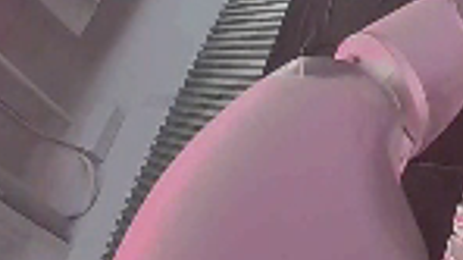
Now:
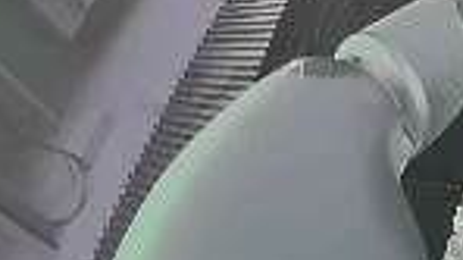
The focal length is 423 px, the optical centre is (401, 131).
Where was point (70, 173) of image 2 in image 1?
[82, 168]
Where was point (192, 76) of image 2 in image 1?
[201, 67]
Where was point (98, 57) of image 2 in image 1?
[107, 52]
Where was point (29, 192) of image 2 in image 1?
[42, 188]
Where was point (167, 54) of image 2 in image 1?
[176, 46]
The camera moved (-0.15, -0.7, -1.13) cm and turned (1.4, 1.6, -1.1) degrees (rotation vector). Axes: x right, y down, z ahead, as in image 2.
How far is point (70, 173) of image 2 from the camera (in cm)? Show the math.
Same point in image 1: (82, 168)
Lens distortion: too large to triangulate
Depth ≈ 134.3 cm
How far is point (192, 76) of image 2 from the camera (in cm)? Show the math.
Same point in image 1: (201, 67)
Lens distortion: too large to triangulate
Depth ≈ 147.5 cm
